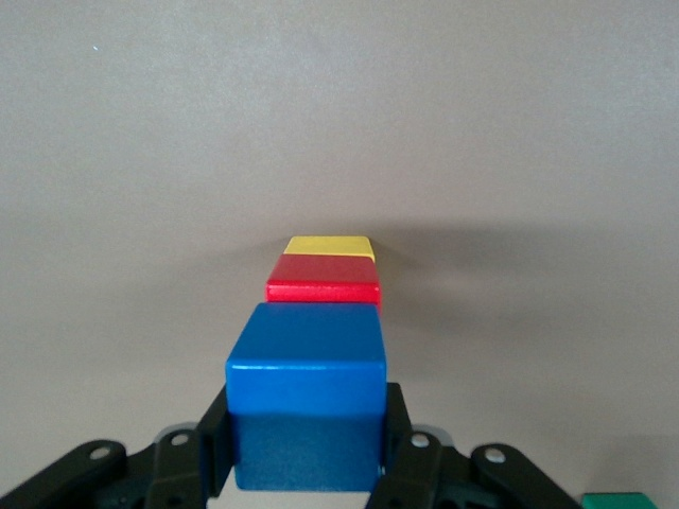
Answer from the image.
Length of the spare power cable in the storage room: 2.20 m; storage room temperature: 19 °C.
> Say how much deeper the yellow block @ x=330, y=246 sits than the blue block @ x=305, y=395.
It's 11 cm farther away.
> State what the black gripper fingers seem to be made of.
They seem to be made of black plastic, with metal screws or pins at the joints.
> Is the spot at x=546, y=76 more than 30 cm from where the picture was taken?
no
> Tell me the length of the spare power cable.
The spare power cable is 2.20 m long.
> Could you estimate how far the red block @ x=324, y=280 is from the camera?
17 cm.
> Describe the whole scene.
A black two-fingered gripper holds a blue block, with a red block and a yellow block lined up beyond it. The background is a plain, light grey surface with soft shadows. Part of a green object shows at the bottom right corner.
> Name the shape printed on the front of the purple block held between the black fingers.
The held block is blue, with no printed shape.
